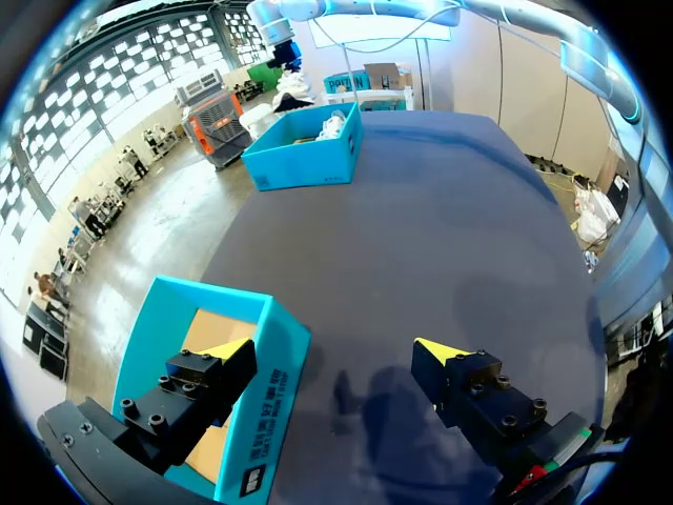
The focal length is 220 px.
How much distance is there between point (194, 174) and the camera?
330.6cm

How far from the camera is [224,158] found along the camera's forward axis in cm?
283.8

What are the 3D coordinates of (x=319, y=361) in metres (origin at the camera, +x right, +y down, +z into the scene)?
(-0.025, 0.166, 0.329)

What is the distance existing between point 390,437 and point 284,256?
404 mm

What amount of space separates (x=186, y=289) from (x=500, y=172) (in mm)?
843

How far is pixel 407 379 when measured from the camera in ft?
0.927

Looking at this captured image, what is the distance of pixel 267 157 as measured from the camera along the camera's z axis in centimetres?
55.0

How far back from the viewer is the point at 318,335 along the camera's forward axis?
0.357 metres

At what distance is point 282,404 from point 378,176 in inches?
22.55

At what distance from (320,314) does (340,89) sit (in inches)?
79.15

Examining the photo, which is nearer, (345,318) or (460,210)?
(345,318)

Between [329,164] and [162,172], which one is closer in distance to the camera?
[329,164]

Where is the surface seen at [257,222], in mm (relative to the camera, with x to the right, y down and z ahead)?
(-211, -96, 575)

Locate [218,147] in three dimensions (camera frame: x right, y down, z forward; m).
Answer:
(-1.672, -1.582, 2.598)

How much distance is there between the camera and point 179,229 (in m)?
2.264

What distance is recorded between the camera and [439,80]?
144.2 centimetres

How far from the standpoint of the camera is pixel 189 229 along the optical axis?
218.1 centimetres

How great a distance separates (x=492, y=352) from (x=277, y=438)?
13.99 inches

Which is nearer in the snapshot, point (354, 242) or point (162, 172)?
point (354, 242)

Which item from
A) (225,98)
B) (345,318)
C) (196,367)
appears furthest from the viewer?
(225,98)

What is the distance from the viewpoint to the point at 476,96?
136.9cm

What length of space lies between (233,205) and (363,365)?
90.89 inches

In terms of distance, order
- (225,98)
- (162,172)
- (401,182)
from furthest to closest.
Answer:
(162,172)
(225,98)
(401,182)
